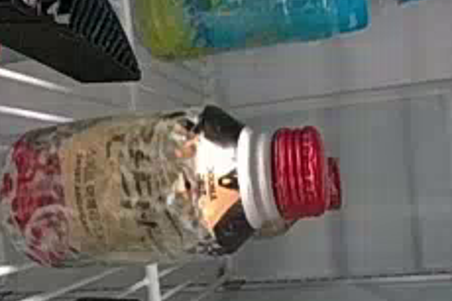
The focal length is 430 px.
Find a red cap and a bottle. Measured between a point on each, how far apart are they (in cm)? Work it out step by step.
Red cap: at (301, 176), depth ≈ 17.0 cm
Bottle: at (130, 189), depth ≈ 15.8 cm
Offset in the image plane ≈ 6.4 cm
Depth offset = 17.0 − 15.8 = 1.2 cm
Distance = √(offset in the image plane² + depth offset²) = √(6.4² + 1.2²) = 6.5 cm
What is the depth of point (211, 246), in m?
0.17
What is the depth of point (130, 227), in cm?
16.2
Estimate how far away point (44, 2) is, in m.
0.12
